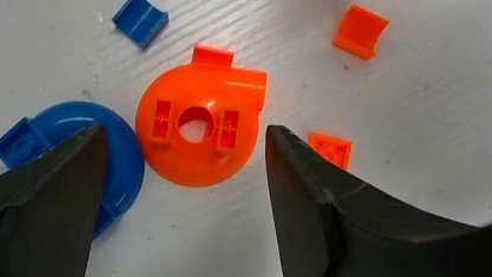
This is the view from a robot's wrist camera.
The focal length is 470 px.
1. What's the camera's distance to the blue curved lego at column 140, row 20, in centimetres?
~18 cm
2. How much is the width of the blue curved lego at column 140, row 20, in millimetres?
~17 mm
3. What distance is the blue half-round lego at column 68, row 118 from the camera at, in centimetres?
~17 cm
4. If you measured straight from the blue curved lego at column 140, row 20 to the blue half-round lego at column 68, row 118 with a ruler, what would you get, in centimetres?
~5 cm
